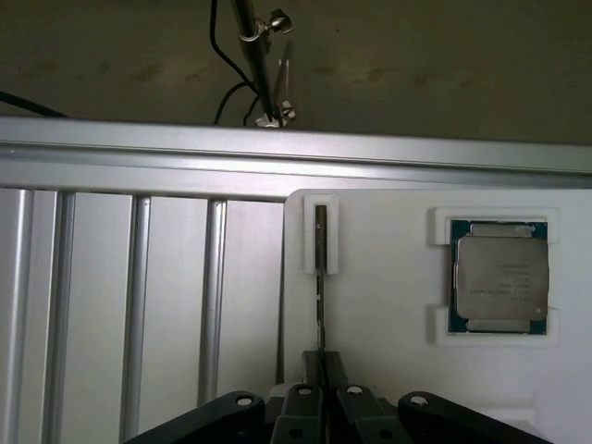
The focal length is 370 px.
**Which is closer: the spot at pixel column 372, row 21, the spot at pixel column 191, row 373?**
the spot at pixel column 191, row 373

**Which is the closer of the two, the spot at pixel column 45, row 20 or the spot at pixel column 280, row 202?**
the spot at pixel column 280, row 202

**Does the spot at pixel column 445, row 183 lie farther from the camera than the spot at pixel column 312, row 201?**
yes

